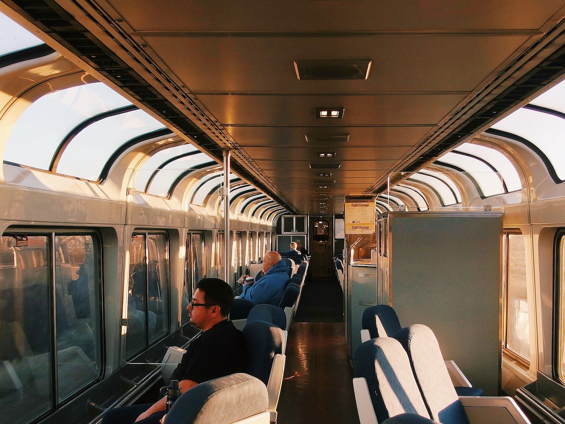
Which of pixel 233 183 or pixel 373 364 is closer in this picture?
pixel 373 364

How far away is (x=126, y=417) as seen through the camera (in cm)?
401

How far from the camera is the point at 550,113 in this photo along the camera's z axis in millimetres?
4713

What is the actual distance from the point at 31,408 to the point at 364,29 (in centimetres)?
405

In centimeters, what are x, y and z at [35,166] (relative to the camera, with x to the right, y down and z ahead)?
(-202, -36, 438)

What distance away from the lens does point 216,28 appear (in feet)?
7.50

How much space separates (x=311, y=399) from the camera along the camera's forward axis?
235 inches

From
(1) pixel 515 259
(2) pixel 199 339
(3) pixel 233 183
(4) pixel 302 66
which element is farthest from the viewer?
(3) pixel 233 183

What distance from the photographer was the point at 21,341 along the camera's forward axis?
14.0ft

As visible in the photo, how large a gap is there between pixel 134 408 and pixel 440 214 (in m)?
3.51

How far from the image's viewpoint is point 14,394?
4134 millimetres

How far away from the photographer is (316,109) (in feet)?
12.7

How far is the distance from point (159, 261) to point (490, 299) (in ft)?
16.6

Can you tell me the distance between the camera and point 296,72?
115 inches

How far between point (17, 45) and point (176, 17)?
1486 millimetres

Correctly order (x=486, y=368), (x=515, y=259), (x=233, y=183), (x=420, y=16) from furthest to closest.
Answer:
(x=233, y=183) → (x=515, y=259) → (x=486, y=368) → (x=420, y=16)

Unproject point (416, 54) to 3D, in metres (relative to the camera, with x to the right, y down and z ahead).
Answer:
(0.65, -0.76, 2.58)

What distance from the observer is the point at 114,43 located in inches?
95.6

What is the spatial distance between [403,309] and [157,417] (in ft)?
9.44

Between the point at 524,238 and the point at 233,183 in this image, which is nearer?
the point at 524,238

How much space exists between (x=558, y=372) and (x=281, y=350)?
3435mm

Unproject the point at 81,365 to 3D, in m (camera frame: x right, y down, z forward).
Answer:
(-2.11, 1.62, 5.47)

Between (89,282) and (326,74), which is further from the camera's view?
(89,282)
